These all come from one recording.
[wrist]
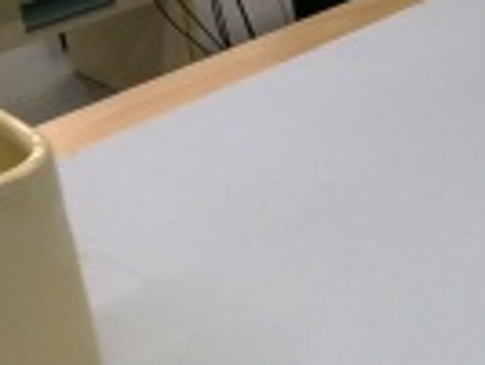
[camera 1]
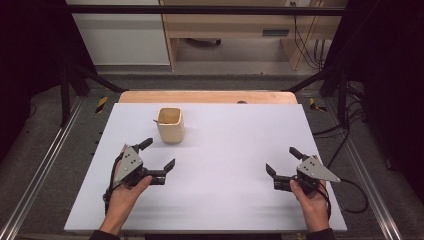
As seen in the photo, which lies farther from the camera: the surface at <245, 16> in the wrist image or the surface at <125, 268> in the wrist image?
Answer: The surface at <245, 16> in the wrist image
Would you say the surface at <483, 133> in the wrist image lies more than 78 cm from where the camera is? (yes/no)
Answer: No
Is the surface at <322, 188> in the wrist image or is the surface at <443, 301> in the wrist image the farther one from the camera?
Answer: The surface at <322, 188> in the wrist image
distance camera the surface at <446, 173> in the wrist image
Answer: 40.0 cm
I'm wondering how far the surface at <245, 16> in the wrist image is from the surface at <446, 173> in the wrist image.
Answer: 167.6 cm
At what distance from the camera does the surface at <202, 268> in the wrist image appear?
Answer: 35.2 cm
